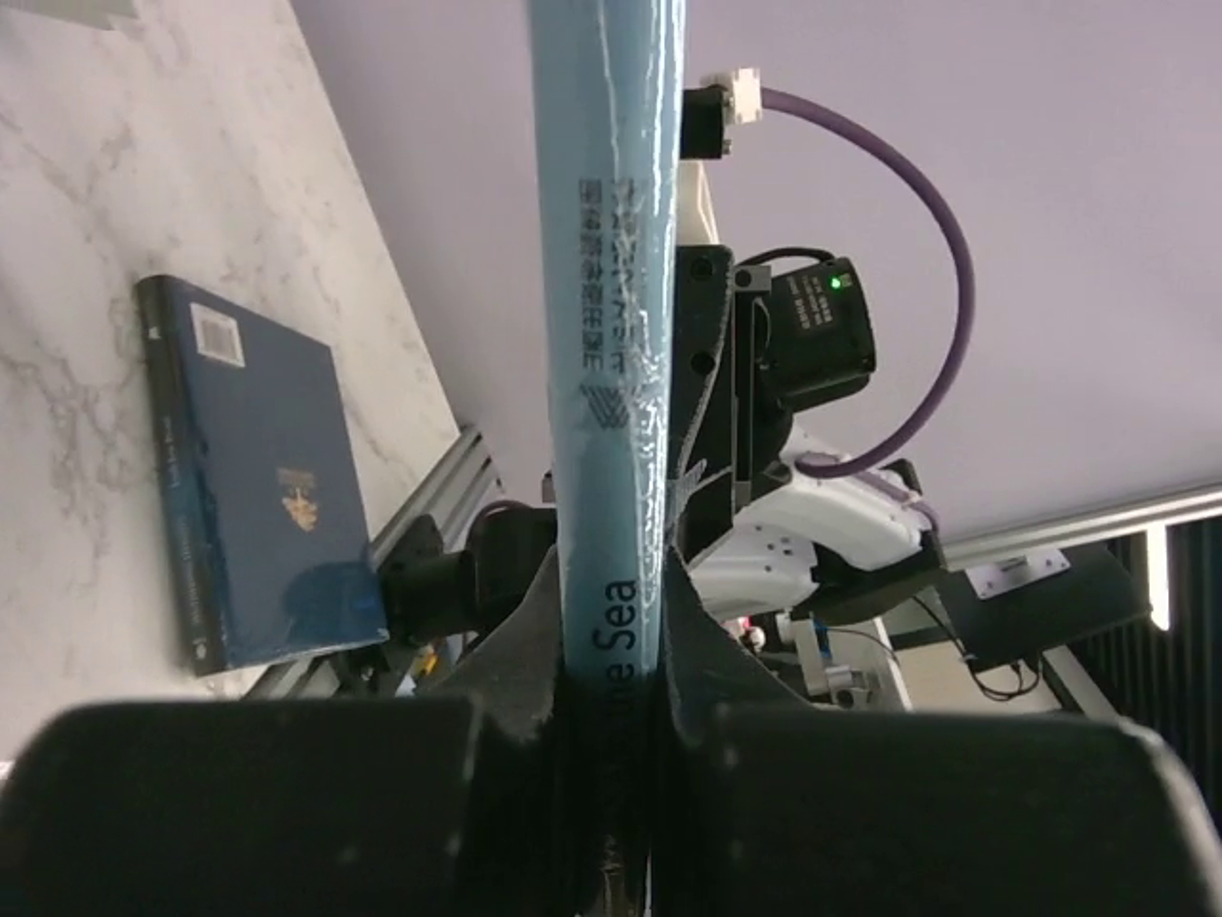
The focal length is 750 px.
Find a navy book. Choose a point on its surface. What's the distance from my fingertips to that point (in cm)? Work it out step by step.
Where the fingertips would meet: at (613, 555), depth ≈ 14.9 cm
Navy book: at (260, 491), depth ≈ 42.2 cm
Forward = object depth − fingertip depth = 42.2 − 14.9 = 27.3 cm
Right of the fingertips ≈ -20.3 cm
Down from the fingertips ≈ -0.1 cm
Total distance = √(forward² + right² + down²) = √(27.3² + (-20.3)² + (-0.1)²) = 34.0 cm
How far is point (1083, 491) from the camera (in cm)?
83.5
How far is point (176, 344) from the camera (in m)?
0.40
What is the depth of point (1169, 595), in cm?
346.1
